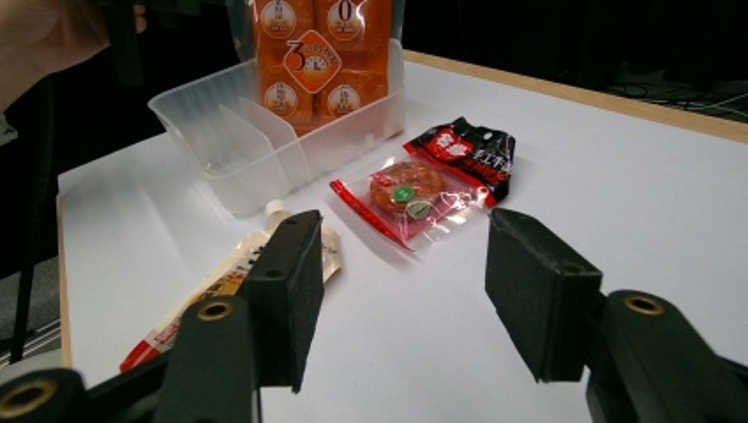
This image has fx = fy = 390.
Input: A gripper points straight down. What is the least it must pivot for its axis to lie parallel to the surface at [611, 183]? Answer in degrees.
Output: 90
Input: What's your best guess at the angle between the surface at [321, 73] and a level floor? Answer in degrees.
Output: 69
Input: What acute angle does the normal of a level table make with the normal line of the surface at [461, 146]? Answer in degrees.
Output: 13
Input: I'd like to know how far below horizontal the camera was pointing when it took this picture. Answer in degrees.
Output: 39
